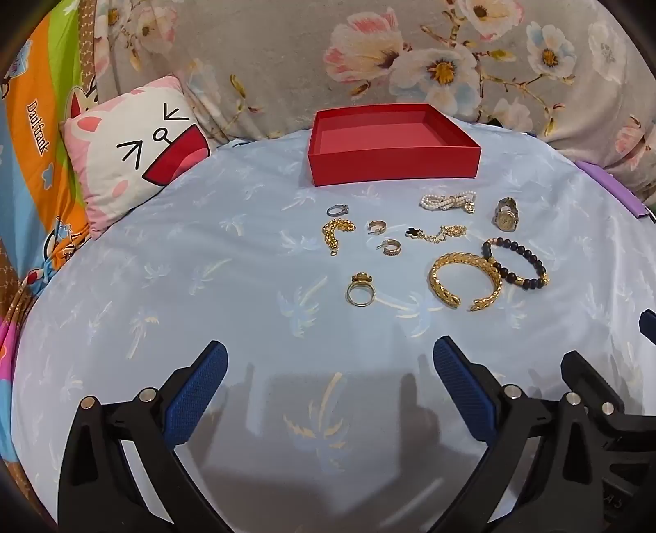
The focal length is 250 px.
How far from the camera would you say the grey floral fabric at (288,60) is? Roughly is fine. Answer in a sentence. -> Along the camera's viewing axis, the grey floral fabric at (288,60) is 422 mm out.
How far from the camera would you say point (259,257) is? Roughly is fine. Answer in a sentence. -> Along the camera's viewing axis, point (259,257) is 231 mm out.
How far from the camera would you say point (493,209) is? Roughly is fine. Answer in a sentence. -> Along the camera's viewing axis, point (493,209) is 250 mm out.
How far from the camera would you say the cartoon cushion at (135,156) is? Roughly is fine. Answer in a sentence. -> Along the camera's viewing axis, the cartoon cushion at (135,156) is 377 mm out.
How far from the camera would you say point (244,146) is? Roughly is fine. Answer in a sentence. -> Along the camera's viewing axis, point (244,146) is 514 mm out.
How far from the camera would you say point (174,218) is? Roughly is fine. Answer in a sentence. -> Along the camera's viewing axis, point (174,218) is 332 mm out.
Which has the larger distance to the camera, point (481,222) or point (412,72)? Answer in a sentence. -> Between point (481,222) and point (412,72), the greater distance from the camera belongs to point (412,72).
